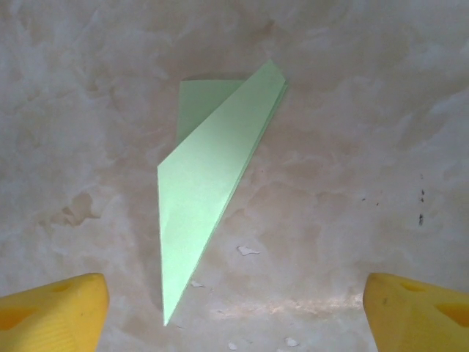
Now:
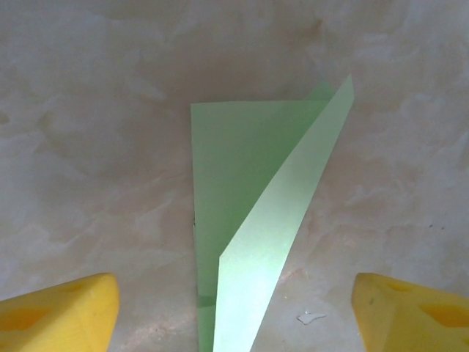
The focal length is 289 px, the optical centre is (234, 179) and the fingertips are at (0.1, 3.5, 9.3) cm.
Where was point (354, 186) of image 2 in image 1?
[290, 151]
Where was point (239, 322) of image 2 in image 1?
[186, 229]
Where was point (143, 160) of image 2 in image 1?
[154, 116]
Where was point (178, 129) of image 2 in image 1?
[173, 97]
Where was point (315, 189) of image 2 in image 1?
[255, 147]
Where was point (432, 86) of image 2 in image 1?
[372, 69]
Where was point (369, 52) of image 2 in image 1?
[312, 42]
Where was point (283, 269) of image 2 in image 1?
[228, 205]
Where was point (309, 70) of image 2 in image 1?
[261, 58]
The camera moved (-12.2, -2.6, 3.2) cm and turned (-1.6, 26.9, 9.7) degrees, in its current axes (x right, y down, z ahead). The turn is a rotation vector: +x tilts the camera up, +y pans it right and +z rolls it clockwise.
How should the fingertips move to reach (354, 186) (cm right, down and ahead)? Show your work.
Same point in image 1: (290, 151)
Lens distortion: small
Corrected for the turn = (290, 151) rotated by (1.6, -26.9, -9.7) degrees = (146, 145)
Parallax in x = 146 − 354 = -208 px
Pixels from centre = 146 − 234 = -88 px
Depth = (focal length × move right − pixels from centre × move ahead) / parallax = (289 × (-12.2) − (-88) × 3.2) / (-208) = (-3525.8 − (-281.6)) / (-208) = -3244.2 / (-208) = 15.6 cm
Right of the camera = (x − centre x) × depth / focal length = (354 − 234) × 15.6 / 289 = 6.5 cm
Down from the camera = (y − centre y) × depth / focal length = (186 − 179) × 15.6 / 289 = 0.4 cm
Offset = (right, down, depth) − fingertips = (6.5, 0.4, 15.6) − (0.1, 3.5, 9.3) = (6.4, -3.1, 6.3) cm
Would the fingertips close on that exact spot? no
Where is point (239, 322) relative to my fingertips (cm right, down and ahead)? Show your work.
Same point in image 1: (186, 229)
Lens distortion: small
Corrected for the turn = (186, 229) rotated by (1.6, -26.9, -9.7) degrees = (35, 252)
Parallax in x = 35 − 239 = -204 px
Pixels from centre = 35 − 234 = -199 px
Depth = (focal length × move right − pixels from centre × move ahead) / parallax = (289 × (-12.2) − (-199) × 3.2) / (-204) = (-3525.8 − (-636.8)) / (-204) = -2889 / (-204) = 14.2 cm
Right of the camera = (x − centre x) × depth / focal length = (239 − 234) × 14.2 / 289 = 0.2 cm
Down from the camera = (y − centre y) × depth / focal length = (322 − 179) × 14.2 / 289 = 7.0 cm
Offset = (right, down, depth) − fingertips = (0.2, 7.0, 14.2) − (0.1, 3.5, 9.3) = (0.1, 3.5, 4.9) cm
Would the fingertips close on that exact spot? no
